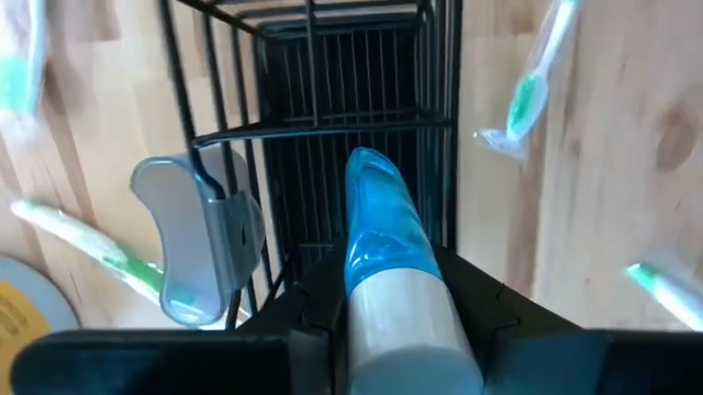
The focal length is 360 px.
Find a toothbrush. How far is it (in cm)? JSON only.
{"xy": [679, 301], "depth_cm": 19.8}
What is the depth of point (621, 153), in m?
0.18
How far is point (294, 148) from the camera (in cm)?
18.9
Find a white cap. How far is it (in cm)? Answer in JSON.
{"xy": [411, 356], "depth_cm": 5.7}
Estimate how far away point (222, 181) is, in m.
0.11
